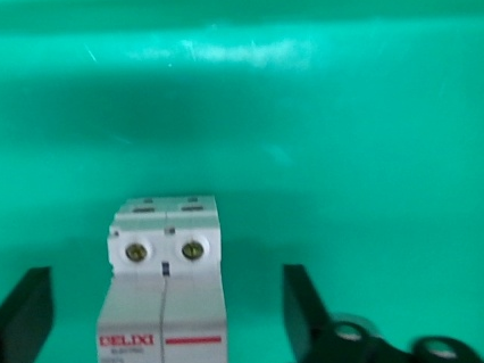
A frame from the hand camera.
The gripper tips — how far from the circuit breaker near (163, 291)? In cm, please.
About 3.2 centimeters

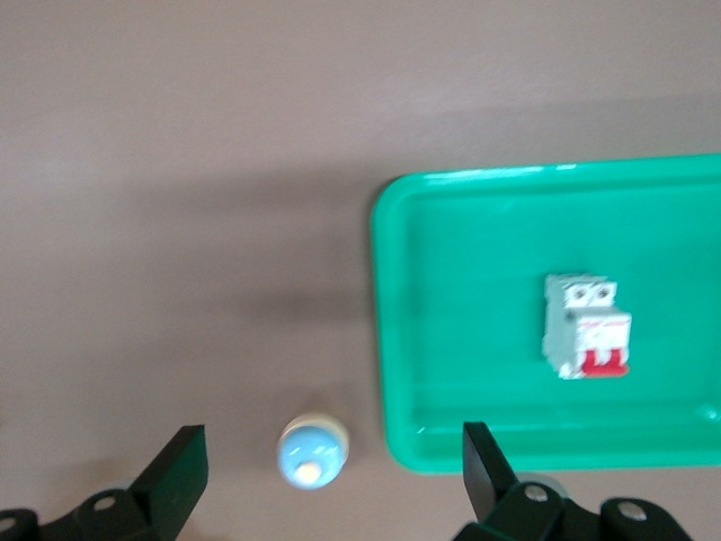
The gripper tips — how far from the green tray near (473, 338)? In cm, please.
About 24.5 centimeters

